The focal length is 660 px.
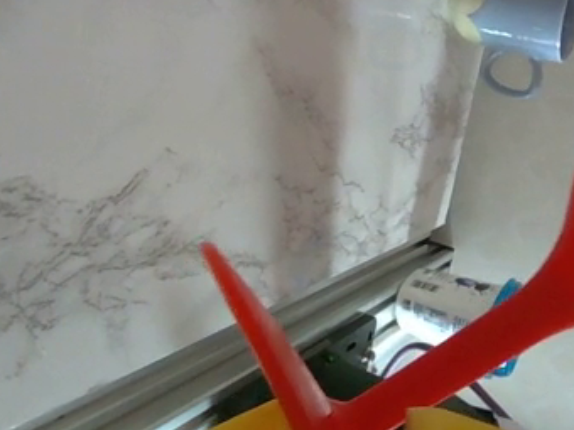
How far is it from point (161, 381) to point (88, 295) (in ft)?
0.288

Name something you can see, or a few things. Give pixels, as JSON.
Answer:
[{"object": "thin foot disc", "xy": [308, 403]}]

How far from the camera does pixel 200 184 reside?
0.324 m

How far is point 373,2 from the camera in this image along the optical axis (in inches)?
16.52

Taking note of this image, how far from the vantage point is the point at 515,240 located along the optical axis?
701 mm

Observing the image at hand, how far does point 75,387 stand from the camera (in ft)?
0.954

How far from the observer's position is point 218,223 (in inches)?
13.57

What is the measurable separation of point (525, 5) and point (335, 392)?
0.314 meters

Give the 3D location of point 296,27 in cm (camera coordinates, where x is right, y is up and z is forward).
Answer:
(0.6, 9.9, 35.5)

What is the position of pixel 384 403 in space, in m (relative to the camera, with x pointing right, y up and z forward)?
(0.017, -0.033, 0.112)

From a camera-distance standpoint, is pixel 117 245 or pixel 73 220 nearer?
pixel 73 220

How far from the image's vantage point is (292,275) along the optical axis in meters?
0.428

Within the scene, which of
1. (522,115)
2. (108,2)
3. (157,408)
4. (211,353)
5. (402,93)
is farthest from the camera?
(522,115)

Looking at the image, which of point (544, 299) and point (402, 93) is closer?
point (544, 299)

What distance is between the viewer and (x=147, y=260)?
308 millimetres

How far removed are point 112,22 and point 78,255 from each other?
0.091 m

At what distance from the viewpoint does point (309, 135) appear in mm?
398

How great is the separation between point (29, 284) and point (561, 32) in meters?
0.406
